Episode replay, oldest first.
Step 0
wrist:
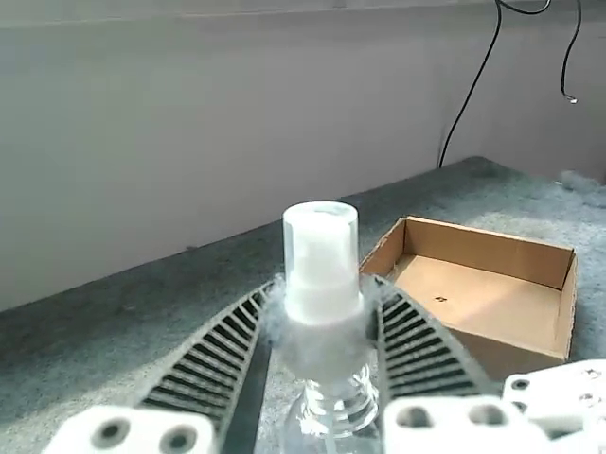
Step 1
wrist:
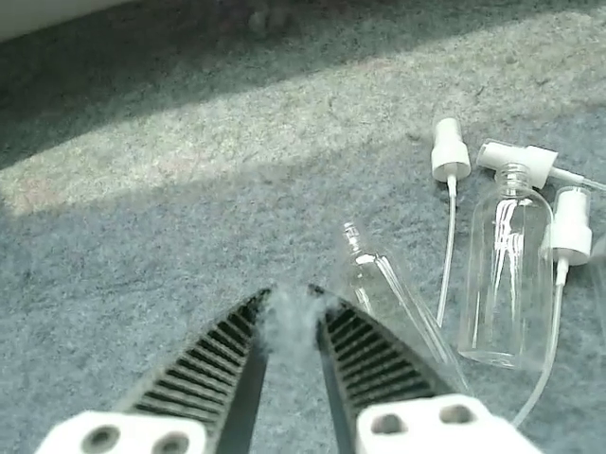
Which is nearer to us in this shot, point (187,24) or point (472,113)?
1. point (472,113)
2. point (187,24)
1.

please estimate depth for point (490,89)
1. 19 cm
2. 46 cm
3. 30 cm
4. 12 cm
3.

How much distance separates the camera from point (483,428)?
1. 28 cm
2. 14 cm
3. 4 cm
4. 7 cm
4.

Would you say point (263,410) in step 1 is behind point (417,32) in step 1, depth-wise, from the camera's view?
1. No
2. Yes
1.

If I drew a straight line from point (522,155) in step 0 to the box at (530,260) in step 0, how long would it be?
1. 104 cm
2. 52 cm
2.

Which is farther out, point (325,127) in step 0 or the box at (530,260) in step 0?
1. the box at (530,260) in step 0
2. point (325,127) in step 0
2.

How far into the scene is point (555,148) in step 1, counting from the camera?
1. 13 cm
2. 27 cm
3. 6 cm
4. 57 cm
2.

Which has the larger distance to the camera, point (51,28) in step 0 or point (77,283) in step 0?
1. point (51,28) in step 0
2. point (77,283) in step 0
2.

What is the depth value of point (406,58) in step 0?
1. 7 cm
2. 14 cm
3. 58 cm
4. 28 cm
3.

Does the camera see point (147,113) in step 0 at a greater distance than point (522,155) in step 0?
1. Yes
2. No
2.

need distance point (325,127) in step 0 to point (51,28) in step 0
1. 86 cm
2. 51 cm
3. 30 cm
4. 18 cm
3.

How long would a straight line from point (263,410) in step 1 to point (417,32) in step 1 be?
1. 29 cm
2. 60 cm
1.

